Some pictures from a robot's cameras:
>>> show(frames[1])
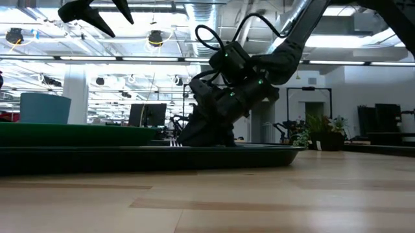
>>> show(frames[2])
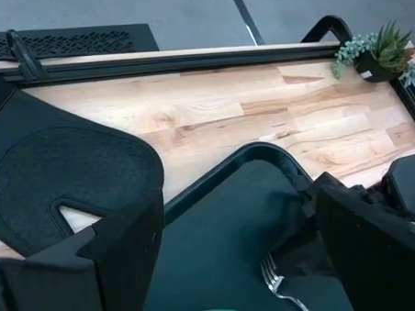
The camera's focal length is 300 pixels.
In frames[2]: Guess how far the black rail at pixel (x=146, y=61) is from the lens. I'd say 46.9 cm.
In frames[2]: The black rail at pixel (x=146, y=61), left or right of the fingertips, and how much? Roughly 11.5 cm left.
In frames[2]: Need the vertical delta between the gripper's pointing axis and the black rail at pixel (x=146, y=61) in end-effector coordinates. That's 2.4 cm up, gripper frame.
